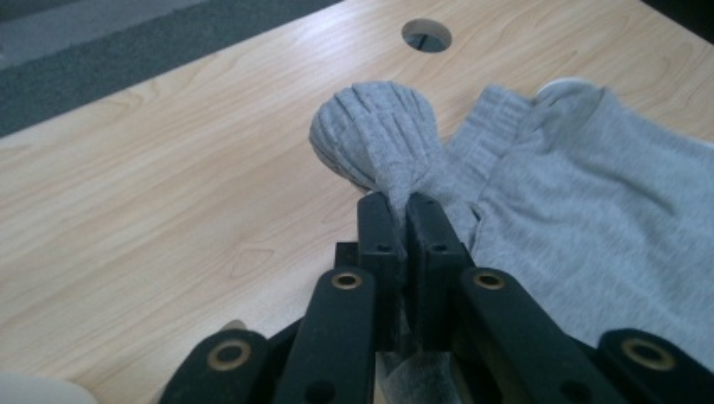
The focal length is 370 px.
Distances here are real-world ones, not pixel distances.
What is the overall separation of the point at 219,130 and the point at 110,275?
0.409 feet

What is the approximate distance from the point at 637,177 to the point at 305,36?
299 mm

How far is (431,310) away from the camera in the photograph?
0.266 ft

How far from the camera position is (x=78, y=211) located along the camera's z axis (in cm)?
24.2

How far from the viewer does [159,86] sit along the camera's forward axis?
0.974 feet

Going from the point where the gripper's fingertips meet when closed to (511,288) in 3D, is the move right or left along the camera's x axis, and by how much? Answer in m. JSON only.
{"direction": "right", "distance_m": 0.020}

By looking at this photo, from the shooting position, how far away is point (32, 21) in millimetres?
1134

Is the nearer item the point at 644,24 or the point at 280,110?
the point at 280,110

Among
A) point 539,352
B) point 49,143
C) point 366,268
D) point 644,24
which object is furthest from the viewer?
point 644,24

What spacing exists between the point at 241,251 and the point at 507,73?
11.02 inches

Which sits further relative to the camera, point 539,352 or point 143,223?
point 143,223

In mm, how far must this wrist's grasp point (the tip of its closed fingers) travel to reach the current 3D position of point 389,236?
26

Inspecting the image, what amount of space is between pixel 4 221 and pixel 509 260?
1.087 ft

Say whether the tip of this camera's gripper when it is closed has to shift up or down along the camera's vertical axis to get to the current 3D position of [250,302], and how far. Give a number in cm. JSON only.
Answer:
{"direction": "down", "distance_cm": 5.4}

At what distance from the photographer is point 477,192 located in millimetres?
270

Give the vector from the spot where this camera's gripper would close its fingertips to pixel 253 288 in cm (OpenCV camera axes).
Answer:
(-7.5, 4.7, 11.5)

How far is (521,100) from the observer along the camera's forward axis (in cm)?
30.6

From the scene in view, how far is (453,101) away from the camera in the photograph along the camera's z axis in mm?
314

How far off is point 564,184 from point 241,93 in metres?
0.264

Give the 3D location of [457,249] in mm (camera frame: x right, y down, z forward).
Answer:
(22, 11, 81)

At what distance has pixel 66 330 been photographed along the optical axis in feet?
0.685

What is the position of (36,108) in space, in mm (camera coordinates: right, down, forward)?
(-876, -254, 987)

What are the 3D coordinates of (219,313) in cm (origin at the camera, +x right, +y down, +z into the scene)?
(-8.3, 6.8, 22.0)

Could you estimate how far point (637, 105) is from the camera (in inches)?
12.98

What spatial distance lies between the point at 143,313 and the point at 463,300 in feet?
0.698

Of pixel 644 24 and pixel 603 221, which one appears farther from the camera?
pixel 644 24

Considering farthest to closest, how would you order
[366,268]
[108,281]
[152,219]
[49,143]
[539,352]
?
[49,143] → [152,219] → [108,281] → [366,268] → [539,352]
